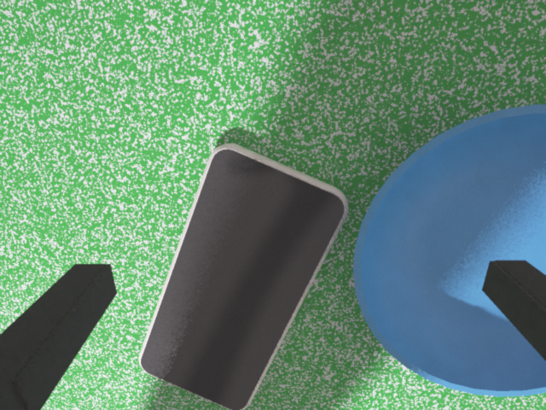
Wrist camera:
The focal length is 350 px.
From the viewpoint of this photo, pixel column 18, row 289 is 21.3 centimetres away.
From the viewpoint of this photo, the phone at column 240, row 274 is 18.1 centimetres away.
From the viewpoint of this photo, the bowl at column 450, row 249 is 16.8 centimetres away.
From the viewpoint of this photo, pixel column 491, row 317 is 17.3 centimetres away.
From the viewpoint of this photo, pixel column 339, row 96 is 15.9 centimetres away.
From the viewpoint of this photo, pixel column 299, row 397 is 20.9 centimetres away.
